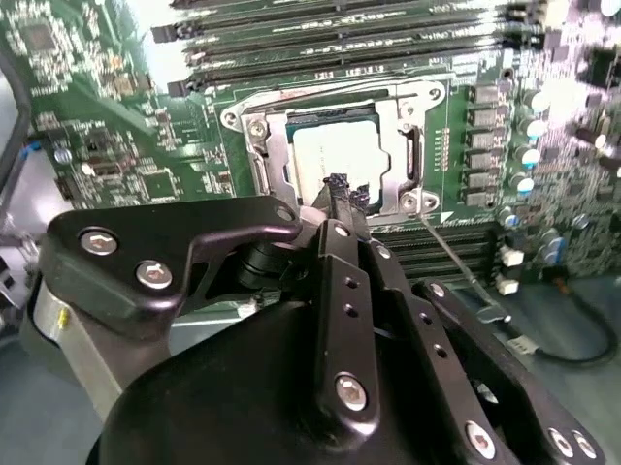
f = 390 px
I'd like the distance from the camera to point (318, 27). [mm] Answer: ~158 mm
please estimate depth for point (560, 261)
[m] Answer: ~0.221 m
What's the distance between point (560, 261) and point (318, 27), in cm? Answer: ~18.5 cm
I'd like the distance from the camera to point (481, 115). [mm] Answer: ~171 mm
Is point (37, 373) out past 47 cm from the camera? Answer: No
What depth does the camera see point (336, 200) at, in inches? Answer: ~5.8 in
